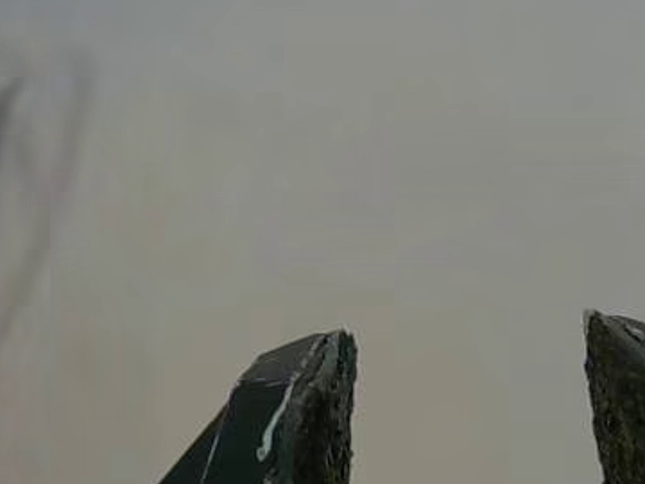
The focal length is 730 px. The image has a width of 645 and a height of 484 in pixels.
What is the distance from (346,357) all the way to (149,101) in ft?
1.13

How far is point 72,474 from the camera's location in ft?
0.90

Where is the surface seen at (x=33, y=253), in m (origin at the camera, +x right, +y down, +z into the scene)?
(-0.138, 0.006, 0.367)

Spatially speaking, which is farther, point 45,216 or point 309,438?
point 45,216

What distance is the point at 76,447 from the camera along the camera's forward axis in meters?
0.28

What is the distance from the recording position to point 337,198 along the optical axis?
31.5 centimetres

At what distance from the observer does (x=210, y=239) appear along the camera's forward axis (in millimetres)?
328

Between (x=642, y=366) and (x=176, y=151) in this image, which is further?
(x=176, y=151)

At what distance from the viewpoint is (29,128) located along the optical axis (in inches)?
17.48

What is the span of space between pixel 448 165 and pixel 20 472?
206 millimetres

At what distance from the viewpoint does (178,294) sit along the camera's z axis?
313mm

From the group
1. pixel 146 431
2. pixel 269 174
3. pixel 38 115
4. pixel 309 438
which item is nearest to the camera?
pixel 309 438

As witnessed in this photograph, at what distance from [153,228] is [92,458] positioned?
11.2cm

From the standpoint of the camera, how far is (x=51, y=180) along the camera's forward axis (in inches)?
15.83

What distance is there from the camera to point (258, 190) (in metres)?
0.34

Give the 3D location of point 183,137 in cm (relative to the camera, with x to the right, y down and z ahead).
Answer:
(-7.0, -5.3, 38.7)

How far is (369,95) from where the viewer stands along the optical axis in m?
0.35

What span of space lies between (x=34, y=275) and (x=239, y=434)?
1.014 ft

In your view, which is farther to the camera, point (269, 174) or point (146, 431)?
point (269, 174)

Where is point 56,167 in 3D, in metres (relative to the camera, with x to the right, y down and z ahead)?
(-0.141, -0.039, 0.408)

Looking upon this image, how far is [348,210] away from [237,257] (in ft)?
0.17

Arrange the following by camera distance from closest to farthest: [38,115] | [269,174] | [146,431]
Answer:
[146,431] < [269,174] < [38,115]

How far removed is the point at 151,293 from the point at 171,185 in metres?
0.07
